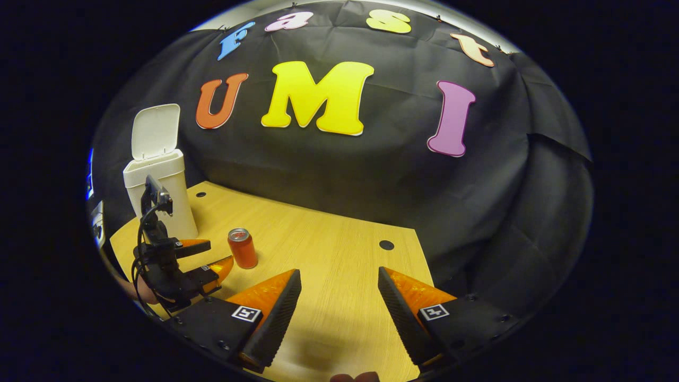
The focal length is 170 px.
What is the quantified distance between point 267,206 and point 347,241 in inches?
13.80

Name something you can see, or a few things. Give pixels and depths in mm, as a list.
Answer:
- can [243, 249]: 307 mm

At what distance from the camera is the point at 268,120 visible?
0.498 metres

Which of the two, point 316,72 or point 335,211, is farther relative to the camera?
point 335,211

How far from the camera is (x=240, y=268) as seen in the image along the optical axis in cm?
33.1

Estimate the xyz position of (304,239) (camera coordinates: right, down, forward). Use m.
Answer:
(-0.110, 0.151, 0.501)

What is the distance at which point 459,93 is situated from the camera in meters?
0.378

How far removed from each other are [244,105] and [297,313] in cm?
74.4

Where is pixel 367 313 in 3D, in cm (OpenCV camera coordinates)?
(6.0, 29.1, 28.2)

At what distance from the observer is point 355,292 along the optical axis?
34.1cm

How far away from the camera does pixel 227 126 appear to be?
0.514 meters

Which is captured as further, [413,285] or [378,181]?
[378,181]

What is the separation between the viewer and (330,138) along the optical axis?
50.7 centimetres

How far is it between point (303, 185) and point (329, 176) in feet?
0.356

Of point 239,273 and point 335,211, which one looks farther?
point 335,211

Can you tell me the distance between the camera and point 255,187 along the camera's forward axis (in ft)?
2.116

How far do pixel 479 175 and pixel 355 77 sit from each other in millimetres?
598

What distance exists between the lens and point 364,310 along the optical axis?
290 mm
